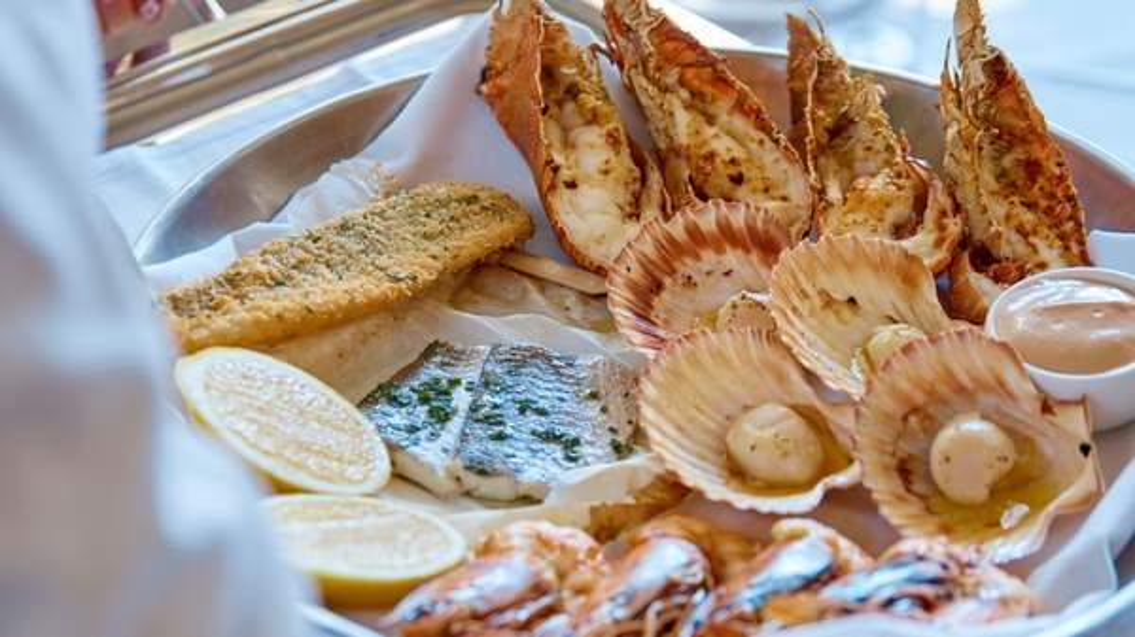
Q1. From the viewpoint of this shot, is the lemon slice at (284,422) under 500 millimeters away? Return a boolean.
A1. False

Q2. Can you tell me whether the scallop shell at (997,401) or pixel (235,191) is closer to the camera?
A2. scallop shell at (997,401)

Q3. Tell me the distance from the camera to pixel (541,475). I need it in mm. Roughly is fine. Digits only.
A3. 676

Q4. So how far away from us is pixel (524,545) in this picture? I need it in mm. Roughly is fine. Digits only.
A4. 604

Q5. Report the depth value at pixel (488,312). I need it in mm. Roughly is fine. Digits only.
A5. 785

